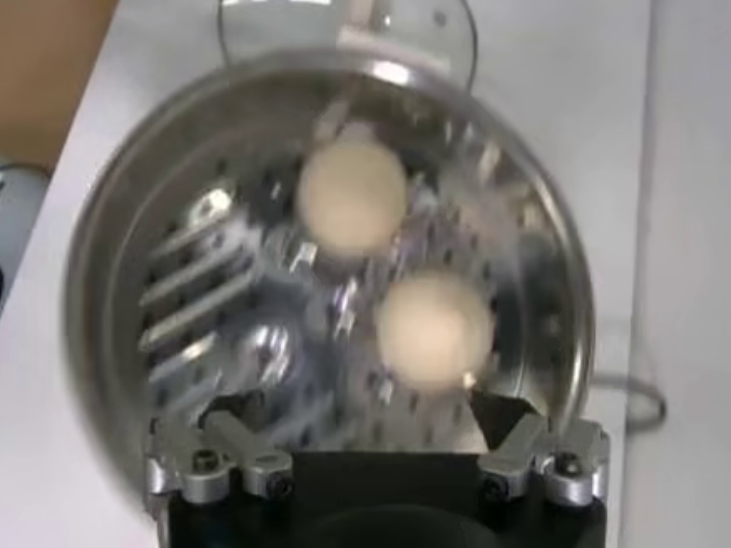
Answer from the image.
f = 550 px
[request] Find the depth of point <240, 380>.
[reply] 13.7in
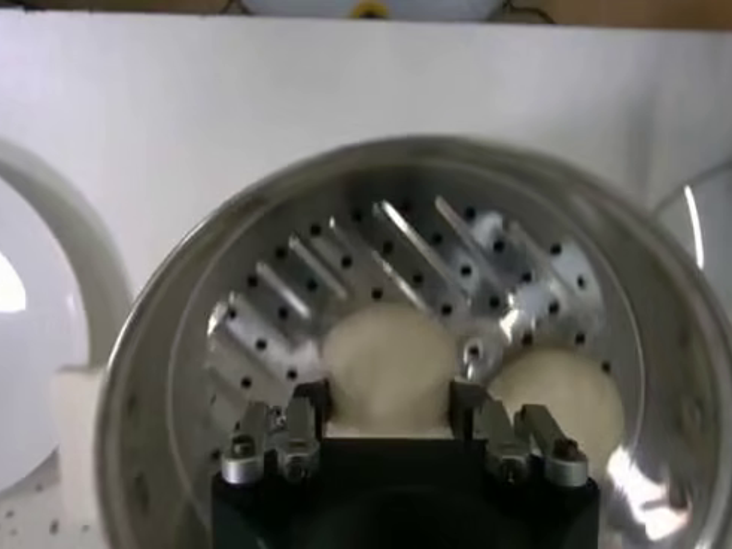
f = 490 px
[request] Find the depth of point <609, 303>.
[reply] 11.1in
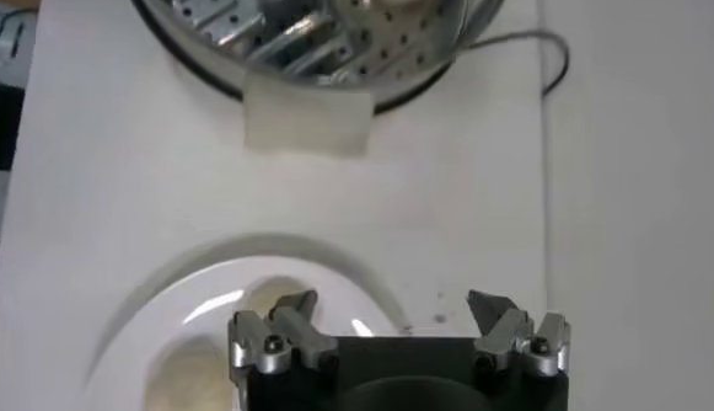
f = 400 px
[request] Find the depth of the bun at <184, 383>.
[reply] 15.3in
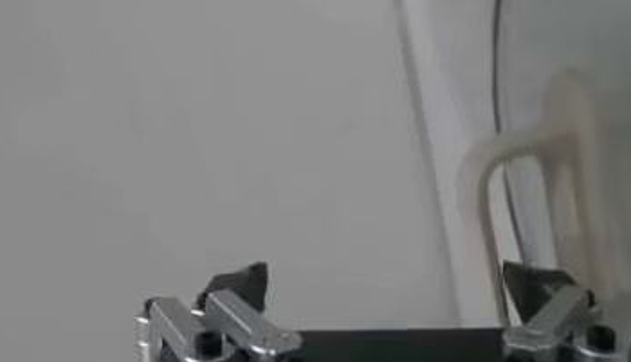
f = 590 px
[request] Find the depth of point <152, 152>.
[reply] 21.8in
